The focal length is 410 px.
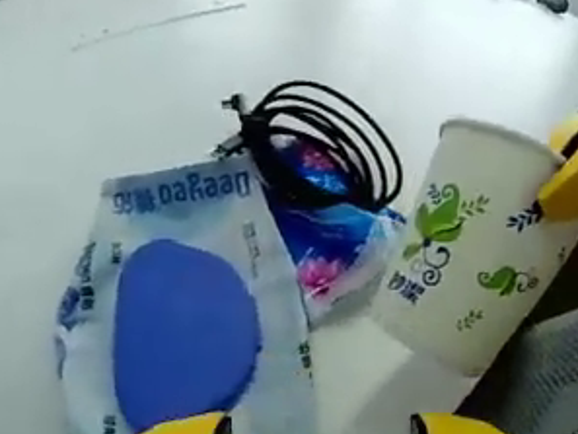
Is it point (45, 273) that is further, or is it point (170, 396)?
point (45, 273)

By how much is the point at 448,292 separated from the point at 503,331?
25 millimetres

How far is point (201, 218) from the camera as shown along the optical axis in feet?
0.79

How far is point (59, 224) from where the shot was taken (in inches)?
9.60

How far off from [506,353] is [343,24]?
1.695 feet

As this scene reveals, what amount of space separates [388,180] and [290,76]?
0.582 feet

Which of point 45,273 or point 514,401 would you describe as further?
point 45,273

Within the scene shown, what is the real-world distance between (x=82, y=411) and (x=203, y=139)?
224mm

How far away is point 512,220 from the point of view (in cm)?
11.3

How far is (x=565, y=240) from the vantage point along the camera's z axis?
11.3 centimetres

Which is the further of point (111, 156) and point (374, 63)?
point (374, 63)

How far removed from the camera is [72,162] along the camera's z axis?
0.29 meters

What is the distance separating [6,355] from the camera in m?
0.18

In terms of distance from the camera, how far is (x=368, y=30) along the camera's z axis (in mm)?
564

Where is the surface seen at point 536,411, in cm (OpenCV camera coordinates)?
(13.0, 10.3, 17.1)

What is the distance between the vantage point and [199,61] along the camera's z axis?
1.403 ft

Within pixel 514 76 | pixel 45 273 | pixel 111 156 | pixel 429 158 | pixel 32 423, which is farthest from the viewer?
pixel 514 76

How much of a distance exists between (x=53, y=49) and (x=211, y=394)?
0.51 meters

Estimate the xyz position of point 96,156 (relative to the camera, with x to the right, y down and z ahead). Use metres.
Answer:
(-0.152, -0.048, 0.296)

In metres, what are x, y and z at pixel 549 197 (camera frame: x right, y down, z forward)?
(0.077, -0.007, 0.105)

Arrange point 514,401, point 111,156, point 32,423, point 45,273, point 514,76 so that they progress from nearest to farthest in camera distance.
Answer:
point 32,423 < point 514,401 < point 45,273 < point 111,156 < point 514,76

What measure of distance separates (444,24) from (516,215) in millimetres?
686

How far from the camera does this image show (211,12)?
0.57 meters
